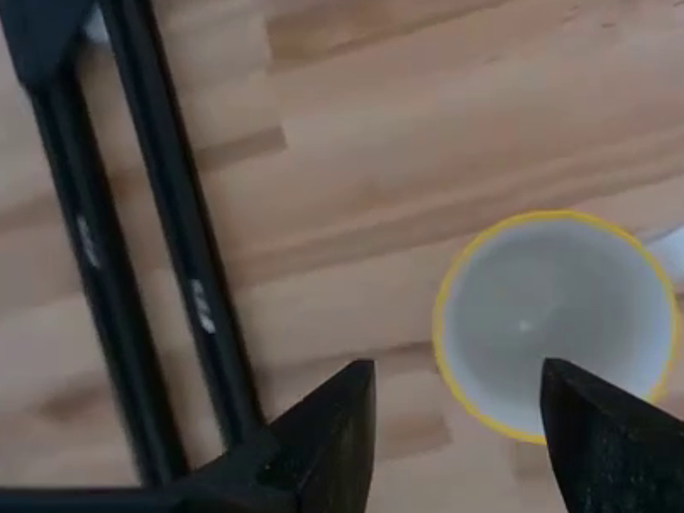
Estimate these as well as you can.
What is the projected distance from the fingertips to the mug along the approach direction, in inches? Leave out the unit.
3.8

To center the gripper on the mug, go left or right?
right

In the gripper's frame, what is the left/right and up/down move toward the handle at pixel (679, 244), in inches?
3.4 to the right and 0.1 up

